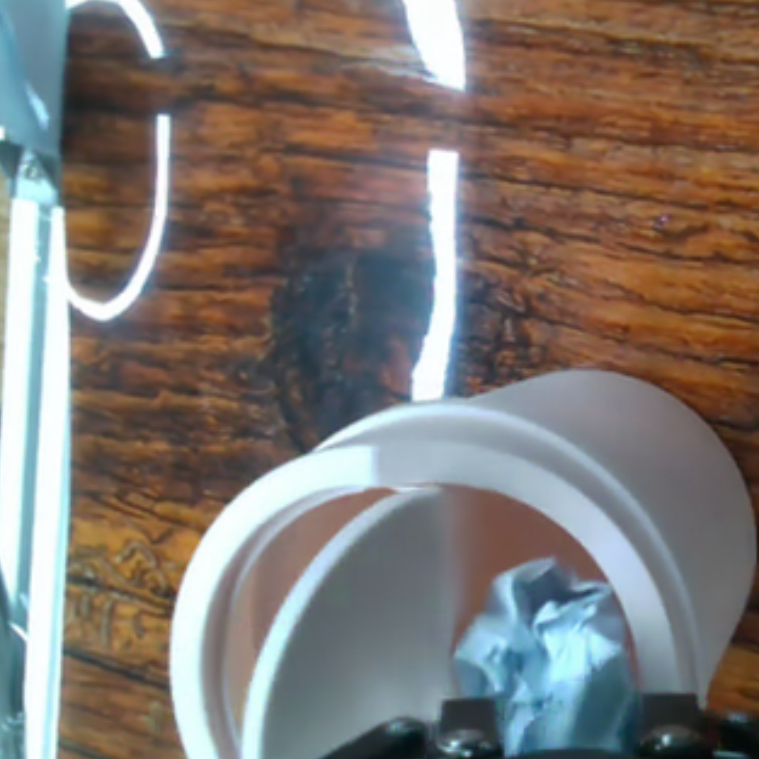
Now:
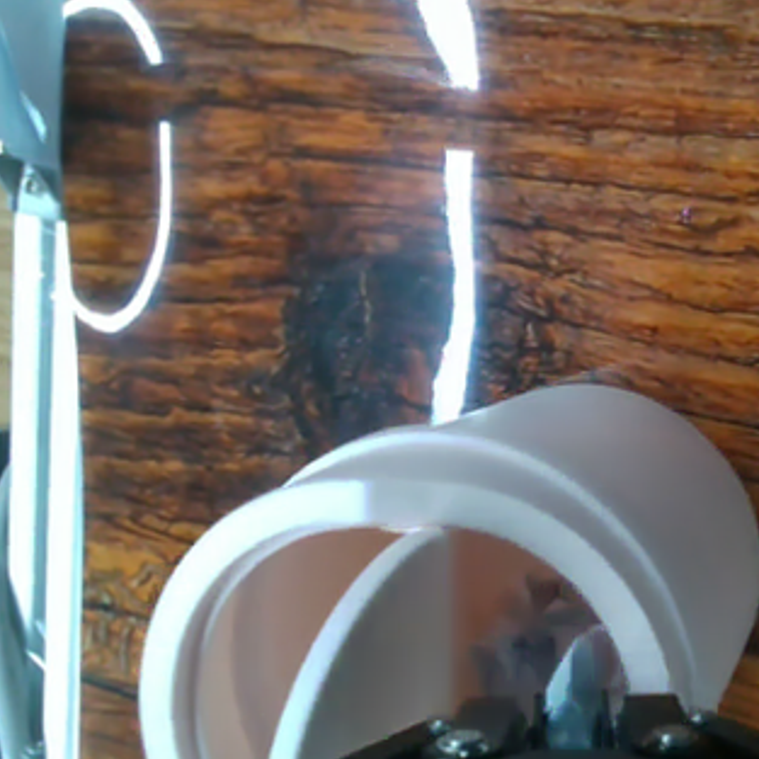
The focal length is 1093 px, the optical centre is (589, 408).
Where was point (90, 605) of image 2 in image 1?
[74, 579]
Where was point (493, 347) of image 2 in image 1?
[472, 341]
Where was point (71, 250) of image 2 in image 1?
[67, 236]
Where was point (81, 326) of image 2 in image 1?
[73, 309]
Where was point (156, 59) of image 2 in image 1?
[156, 54]
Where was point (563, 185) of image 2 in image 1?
[543, 189]
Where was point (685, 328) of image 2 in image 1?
[654, 328]
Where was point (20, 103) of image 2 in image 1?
[24, 92]
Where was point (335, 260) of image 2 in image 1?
[323, 253]
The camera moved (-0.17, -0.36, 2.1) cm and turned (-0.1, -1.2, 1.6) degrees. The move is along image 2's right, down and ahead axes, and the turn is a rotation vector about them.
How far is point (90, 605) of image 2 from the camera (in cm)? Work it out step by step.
Same point in image 1: (74, 579)
Lens distortion: small
With the camera's turn undone = (74, 579) rotated by (0.1, 1.2, -1.6) degrees = (107, 589)
Disparity in x = 107 - 90 = 17 px
Pixels from centre = 107 - 589 = -482 px
Depth = (focal length * move right - pixels from centre * move ahead) / disparity = (1093 * (-0.17) - (-482) * 2.1) / 17 = (-185.81 - (-1012.2)) / 17 = 826.39 / 17 = 48.6 cm
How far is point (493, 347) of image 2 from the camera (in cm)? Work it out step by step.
Same point in image 1: (472, 341)
Lens distortion: small
With the camera's turn undone = (472, 341) rotated by (0.1, 1.2, -1.6) degrees = (493, 342)
Disparity in y = 342 - 347 = -5 px, too small to triangulate
Depth ~ 40.9 cm
